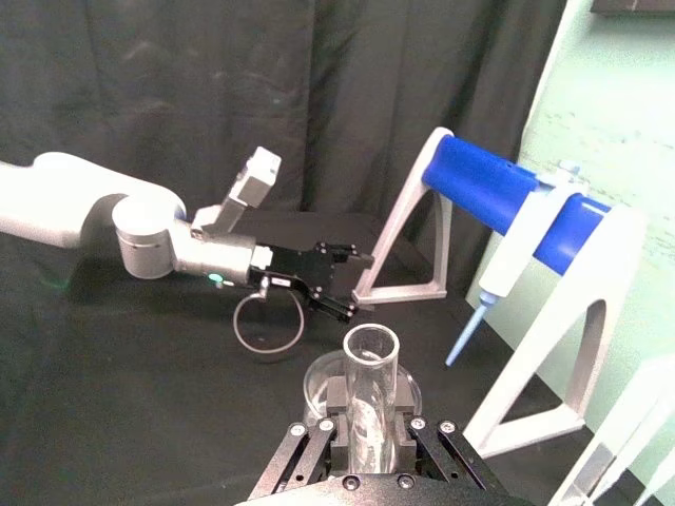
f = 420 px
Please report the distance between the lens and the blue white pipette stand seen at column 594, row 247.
Approximately 34.1 cm
